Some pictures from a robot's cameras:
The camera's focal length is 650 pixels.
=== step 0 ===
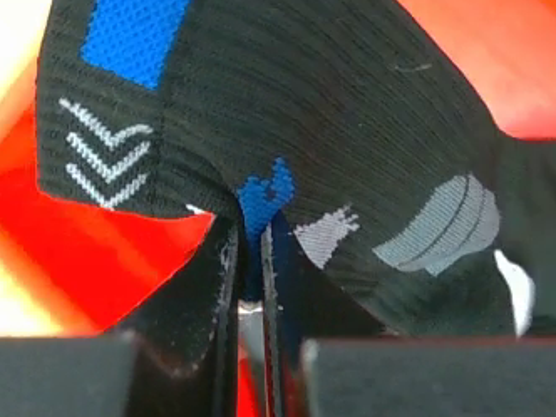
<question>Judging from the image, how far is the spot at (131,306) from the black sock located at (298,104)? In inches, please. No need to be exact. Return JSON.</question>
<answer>{"answer_in": 9}</answer>
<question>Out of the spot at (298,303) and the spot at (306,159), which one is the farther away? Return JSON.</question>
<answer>{"answer": "spot at (306,159)"}</answer>
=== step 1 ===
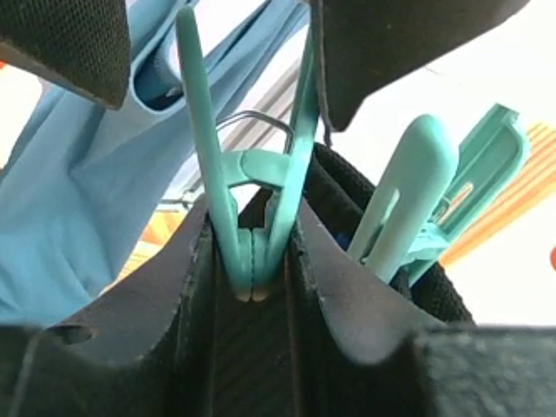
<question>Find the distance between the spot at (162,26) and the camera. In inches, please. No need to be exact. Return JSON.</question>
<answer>{"answer_in": 16}</answer>
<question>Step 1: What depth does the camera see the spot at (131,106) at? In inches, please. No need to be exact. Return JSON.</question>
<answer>{"answer_in": 18}</answer>
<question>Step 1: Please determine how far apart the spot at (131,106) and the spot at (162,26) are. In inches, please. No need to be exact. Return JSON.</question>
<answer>{"answer_in": 3}</answer>
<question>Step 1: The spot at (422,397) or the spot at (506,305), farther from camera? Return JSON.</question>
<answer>{"answer": "spot at (506,305)"}</answer>
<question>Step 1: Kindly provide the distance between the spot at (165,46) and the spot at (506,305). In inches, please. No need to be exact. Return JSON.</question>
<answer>{"answer_in": 15}</answer>
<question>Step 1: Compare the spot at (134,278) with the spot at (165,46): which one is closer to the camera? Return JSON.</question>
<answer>{"answer": "spot at (134,278)"}</answer>
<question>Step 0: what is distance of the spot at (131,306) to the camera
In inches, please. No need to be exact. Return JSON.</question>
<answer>{"answer_in": 13}</answer>
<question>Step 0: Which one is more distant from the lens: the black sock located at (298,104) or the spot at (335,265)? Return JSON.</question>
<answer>{"answer": "spot at (335,265)"}</answer>
